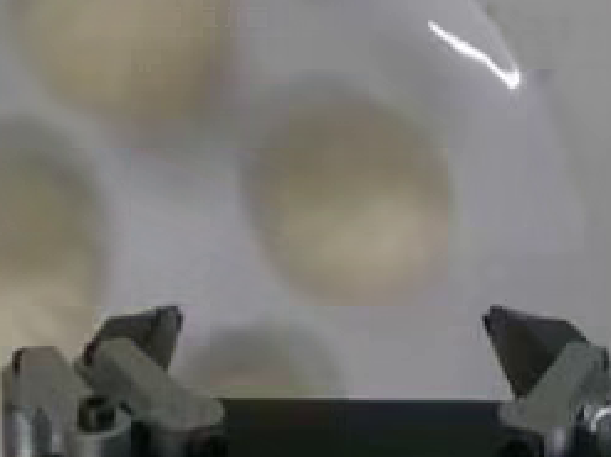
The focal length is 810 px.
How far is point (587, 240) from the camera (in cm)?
34.8
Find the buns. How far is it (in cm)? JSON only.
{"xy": [347, 186], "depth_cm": 32.2}
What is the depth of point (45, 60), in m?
0.29
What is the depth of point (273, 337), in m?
0.30
